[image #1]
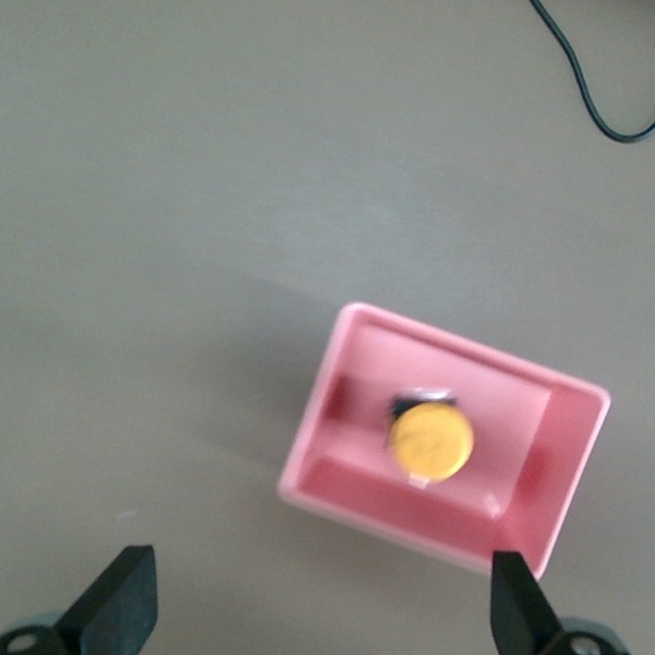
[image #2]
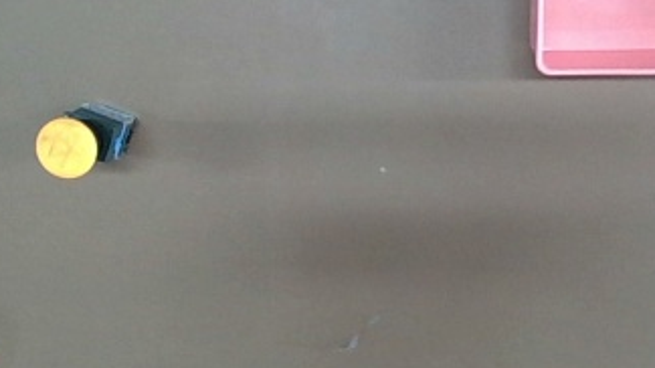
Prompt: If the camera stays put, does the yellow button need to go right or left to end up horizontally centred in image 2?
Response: Right

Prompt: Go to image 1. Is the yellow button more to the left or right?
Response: Right

